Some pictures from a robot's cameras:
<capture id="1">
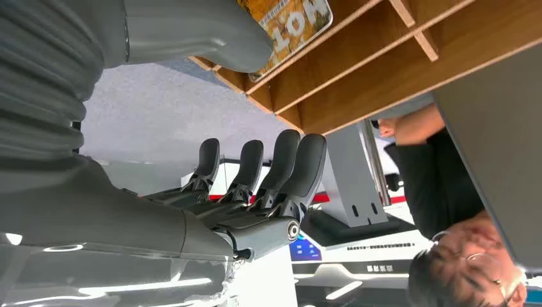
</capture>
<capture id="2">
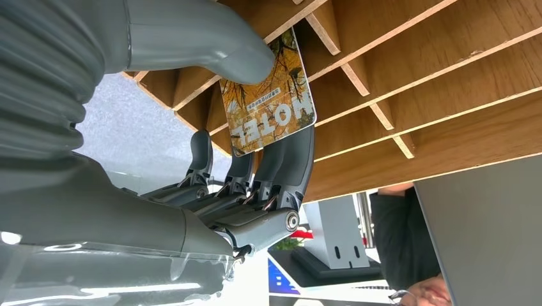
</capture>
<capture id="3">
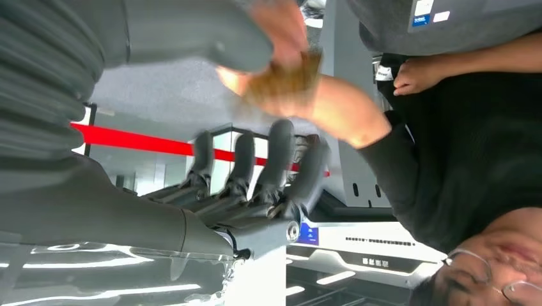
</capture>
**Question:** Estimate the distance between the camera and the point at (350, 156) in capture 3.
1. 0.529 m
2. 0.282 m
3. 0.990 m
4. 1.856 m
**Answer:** 3.

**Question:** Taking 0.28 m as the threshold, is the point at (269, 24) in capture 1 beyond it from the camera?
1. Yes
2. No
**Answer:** 2.

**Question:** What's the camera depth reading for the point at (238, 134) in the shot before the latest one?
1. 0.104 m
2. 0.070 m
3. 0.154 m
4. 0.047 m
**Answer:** 3.

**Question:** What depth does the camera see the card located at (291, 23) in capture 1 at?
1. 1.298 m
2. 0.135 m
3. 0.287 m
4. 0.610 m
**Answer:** 2.

